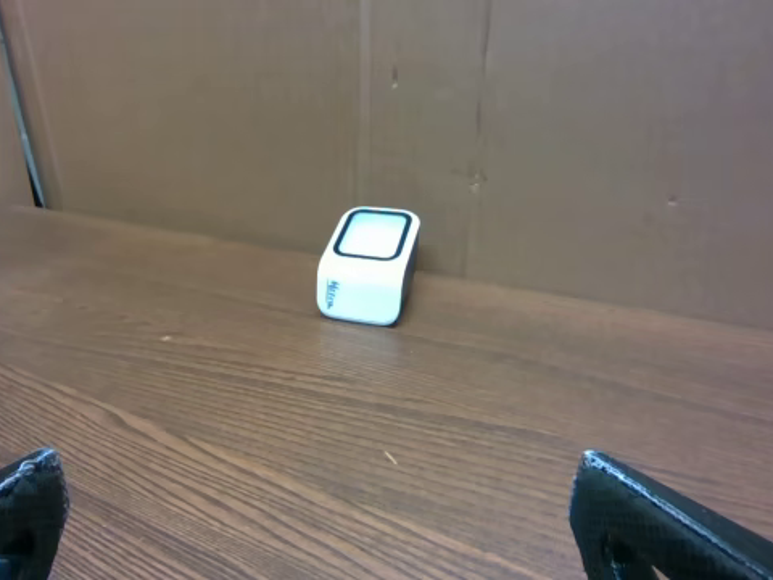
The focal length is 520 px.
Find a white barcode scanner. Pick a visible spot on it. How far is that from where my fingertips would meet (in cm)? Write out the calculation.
Where the fingertips would meet: at (314, 479), depth ≈ 9.5 cm
White barcode scanner: at (364, 271), depth ≈ 52.2 cm
Ahead = object depth - fingertip depth = 52.2 - 9.5 = 42.7 cm
Right of the fingertips ≈ 4.9 cm
Down from the fingertips ≈ -5.1 cm
Total distance = sqrt(ahead^2 + right^2 + down^2) = sqrt(42.7^2 + 4.9^2 + (-5.1)^2) = 43.3 cm
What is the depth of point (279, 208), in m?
0.750
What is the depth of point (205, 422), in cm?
40.4
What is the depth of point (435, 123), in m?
0.593
